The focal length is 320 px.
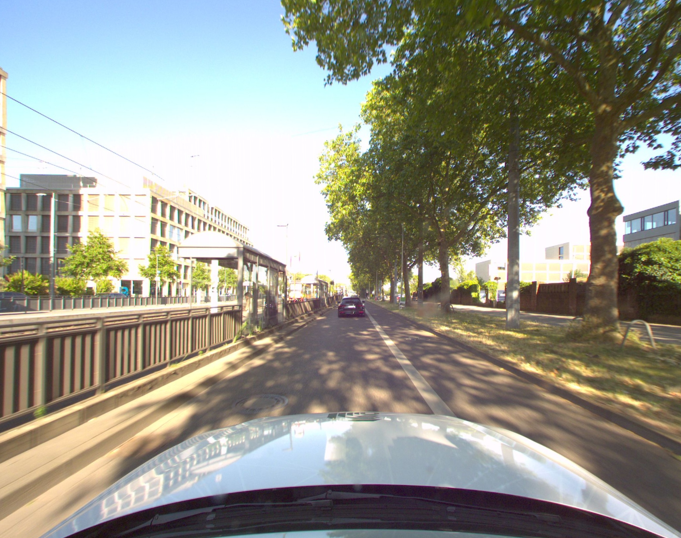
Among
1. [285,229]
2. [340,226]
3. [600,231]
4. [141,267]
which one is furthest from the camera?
[141,267]

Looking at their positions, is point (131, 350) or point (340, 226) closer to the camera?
point (131, 350)

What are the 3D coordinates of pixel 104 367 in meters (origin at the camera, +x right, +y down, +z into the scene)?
(-2.94, 1.22, 3.96)

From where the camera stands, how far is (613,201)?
8.17 metres

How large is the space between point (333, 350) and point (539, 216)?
23.6 m

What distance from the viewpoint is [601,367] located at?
564 centimetres

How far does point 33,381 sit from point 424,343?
27.3 feet

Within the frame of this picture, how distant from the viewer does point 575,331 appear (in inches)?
334

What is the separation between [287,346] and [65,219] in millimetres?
68114

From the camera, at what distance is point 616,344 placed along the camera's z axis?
295 inches

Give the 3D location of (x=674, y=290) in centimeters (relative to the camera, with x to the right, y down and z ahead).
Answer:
(1596, 101, 1464)

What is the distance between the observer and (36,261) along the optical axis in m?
57.2

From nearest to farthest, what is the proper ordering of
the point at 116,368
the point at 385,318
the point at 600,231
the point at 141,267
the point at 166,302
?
1. the point at 116,368
2. the point at 600,231
3. the point at 385,318
4. the point at 166,302
5. the point at 141,267

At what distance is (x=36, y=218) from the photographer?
5778cm

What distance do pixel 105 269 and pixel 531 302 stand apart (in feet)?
144

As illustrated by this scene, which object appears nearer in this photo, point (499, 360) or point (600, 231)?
point (499, 360)

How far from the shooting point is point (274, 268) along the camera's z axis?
12479 millimetres

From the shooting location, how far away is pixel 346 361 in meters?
7.08

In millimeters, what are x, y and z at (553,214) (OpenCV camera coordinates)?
(16432, -4094, 24308)

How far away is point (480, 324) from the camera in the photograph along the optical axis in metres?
14.2

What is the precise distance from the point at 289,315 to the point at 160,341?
10011 mm

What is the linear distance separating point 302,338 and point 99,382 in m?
7.50

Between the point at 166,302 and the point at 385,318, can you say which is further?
the point at 166,302
